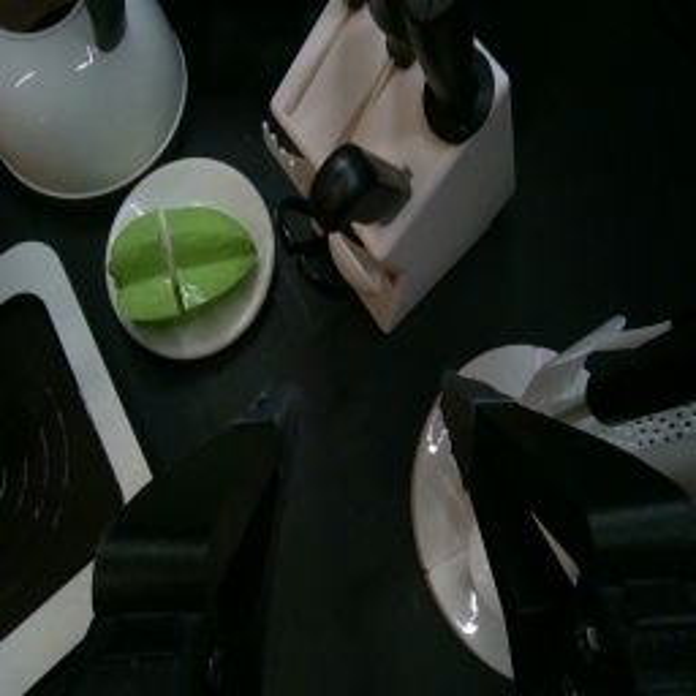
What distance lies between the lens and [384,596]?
0.789ft

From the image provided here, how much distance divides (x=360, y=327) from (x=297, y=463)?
0.074 meters

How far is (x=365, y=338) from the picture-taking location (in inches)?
10.69

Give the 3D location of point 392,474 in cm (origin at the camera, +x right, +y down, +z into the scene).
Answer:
(2.5, 5.7, 25.4)

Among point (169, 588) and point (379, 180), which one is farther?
point (379, 180)

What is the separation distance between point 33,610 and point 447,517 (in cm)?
22.8

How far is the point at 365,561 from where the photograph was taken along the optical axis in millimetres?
244

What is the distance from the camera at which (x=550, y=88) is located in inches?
12.13

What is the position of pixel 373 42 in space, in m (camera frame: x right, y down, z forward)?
(0.011, -0.102, 0.190)

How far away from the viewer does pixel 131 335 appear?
0.263 m

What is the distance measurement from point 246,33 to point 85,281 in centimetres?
17.7

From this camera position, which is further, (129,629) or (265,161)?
(265,161)

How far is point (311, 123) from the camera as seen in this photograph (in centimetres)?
19.2

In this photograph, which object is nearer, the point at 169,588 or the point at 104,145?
the point at 169,588

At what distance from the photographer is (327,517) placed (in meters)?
0.249

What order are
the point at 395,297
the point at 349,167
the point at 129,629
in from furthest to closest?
the point at 395,297, the point at 349,167, the point at 129,629

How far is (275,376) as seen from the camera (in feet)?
0.875

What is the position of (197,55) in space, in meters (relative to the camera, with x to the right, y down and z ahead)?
(-0.113, -0.160, 0.312)

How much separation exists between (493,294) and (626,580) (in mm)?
215

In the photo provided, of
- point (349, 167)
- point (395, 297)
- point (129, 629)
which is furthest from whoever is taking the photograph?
point (395, 297)

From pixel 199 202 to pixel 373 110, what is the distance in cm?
14.1

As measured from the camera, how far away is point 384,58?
0.618 feet

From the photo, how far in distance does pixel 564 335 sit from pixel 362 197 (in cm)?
18.2
